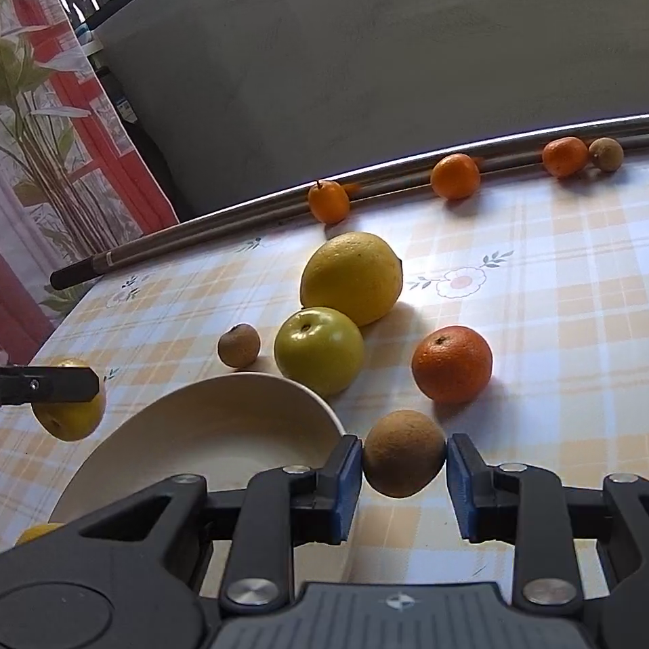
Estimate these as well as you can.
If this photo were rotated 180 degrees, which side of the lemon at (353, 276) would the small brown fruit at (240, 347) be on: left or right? Right
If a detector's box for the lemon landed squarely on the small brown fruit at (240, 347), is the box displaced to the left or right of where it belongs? Left
